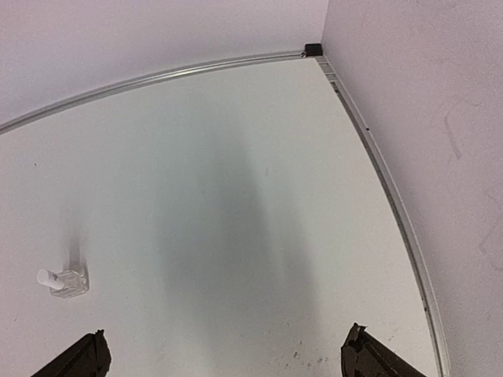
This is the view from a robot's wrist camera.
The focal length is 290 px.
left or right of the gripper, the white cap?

Left

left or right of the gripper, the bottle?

Left

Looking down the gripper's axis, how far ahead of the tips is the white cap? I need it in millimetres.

Around 125 mm

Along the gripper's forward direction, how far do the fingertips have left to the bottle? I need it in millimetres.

Around 153 mm

